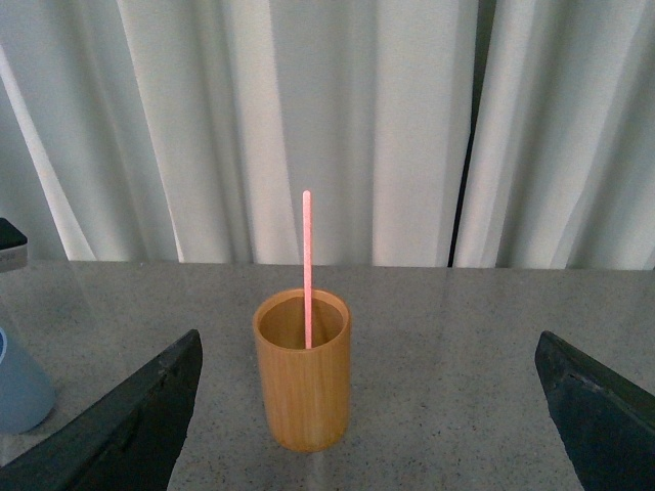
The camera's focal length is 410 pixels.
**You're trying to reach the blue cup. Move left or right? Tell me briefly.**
Confirmed: left.

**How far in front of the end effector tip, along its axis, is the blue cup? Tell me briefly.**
Estimated 19.2 centimeters.

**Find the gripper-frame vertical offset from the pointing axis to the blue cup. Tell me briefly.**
Just 23.8 centimeters down.

